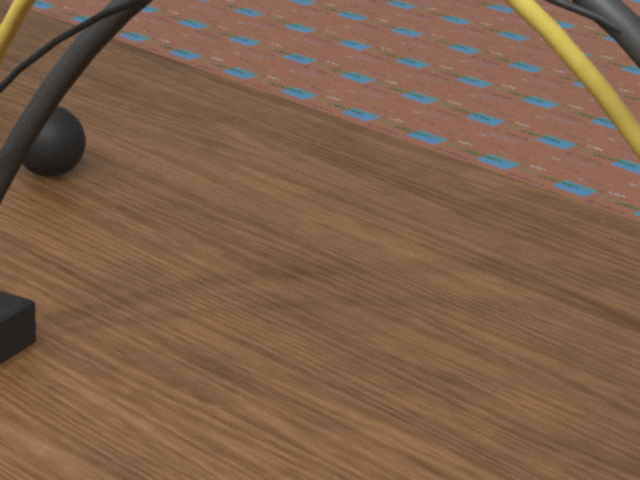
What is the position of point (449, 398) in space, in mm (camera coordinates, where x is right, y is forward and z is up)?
(70, 904, -86)

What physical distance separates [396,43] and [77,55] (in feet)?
11.39

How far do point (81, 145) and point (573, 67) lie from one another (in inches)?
22.89

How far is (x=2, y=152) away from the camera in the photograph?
2.881ft

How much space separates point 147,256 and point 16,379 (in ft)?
0.60

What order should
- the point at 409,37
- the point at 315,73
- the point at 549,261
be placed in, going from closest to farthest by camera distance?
the point at 549,261 → the point at 315,73 → the point at 409,37

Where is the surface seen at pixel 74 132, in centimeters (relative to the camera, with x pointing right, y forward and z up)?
(-17.1, 116.8, 7.5)

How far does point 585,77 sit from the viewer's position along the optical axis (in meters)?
0.66

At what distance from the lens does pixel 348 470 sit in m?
0.83

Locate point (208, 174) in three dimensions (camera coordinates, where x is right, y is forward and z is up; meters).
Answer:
(-0.080, 1.206, 0.047)

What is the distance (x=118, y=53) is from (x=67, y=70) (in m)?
0.63

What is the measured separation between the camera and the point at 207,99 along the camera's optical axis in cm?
136.7

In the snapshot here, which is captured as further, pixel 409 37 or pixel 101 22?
pixel 409 37

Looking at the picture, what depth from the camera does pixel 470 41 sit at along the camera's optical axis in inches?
170.26

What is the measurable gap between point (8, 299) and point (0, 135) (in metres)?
0.36

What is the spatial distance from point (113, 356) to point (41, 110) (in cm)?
15.2

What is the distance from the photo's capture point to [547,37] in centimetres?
65.7

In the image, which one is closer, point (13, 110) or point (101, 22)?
point (101, 22)

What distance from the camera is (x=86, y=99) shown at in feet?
4.44

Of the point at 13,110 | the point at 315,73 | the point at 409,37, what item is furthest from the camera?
the point at 409,37

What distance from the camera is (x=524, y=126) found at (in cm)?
370.5

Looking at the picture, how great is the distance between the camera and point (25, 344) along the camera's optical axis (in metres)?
0.93
